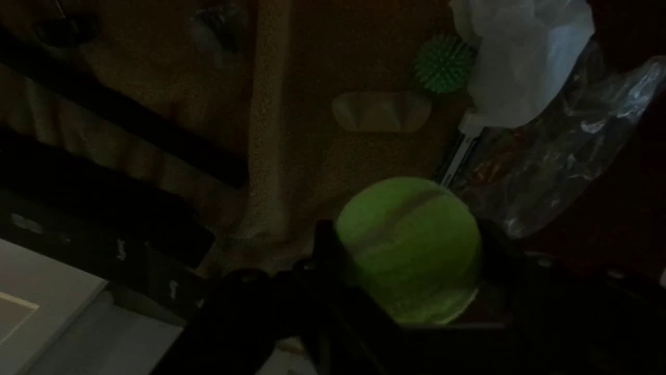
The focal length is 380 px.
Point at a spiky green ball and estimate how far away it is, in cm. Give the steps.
Pixel: (445, 64)
Opposite edges: (417, 56), (471, 72)
Size in pixels = sqrt((471 - 417)**2 + (72 - 56)**2) = 56 px
Physical size ~ 4.0 cm
Depth = focal length * physical size / size in pixels = 380 * 4.0 / 56 = 27.1 cm
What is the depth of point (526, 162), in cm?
27.8
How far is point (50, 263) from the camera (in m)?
1.586
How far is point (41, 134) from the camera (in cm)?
39.1
